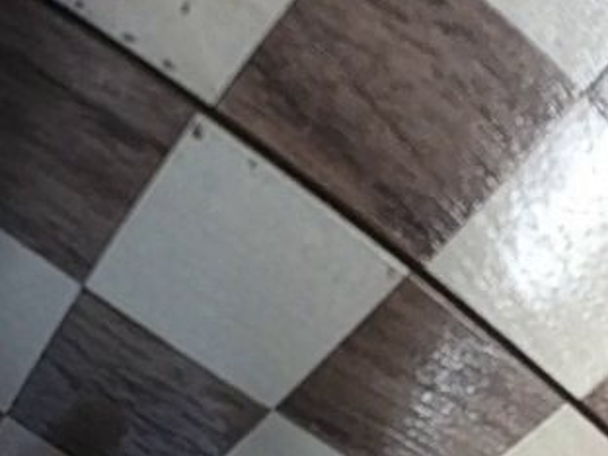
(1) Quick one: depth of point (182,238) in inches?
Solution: 3.1
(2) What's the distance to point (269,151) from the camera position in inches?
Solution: 2.9
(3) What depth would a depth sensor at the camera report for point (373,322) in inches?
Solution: 3.2
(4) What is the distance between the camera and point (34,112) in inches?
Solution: 2.9
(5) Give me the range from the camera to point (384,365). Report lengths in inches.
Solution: 3.3
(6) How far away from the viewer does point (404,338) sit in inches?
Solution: 3.2
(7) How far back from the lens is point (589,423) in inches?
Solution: 3.3
